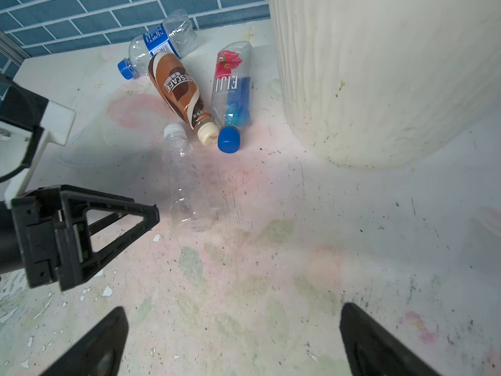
which direction does the blue-labelled bottle located at (158, 42) have to move sideways to be centered in the pic?
right

Relative to the photo, should the blue-labelled bottle located at (158, 42) be pushed down or up so it arrives at the blue cap located at (229, 140)?
down

Is the gripper located left or right of the brown bottle located at (177, 90) in the camera view?
right

In the camera frame, which vertical direction should the end effector take to reach the brown bottle located at (177, 90): down or up?
up

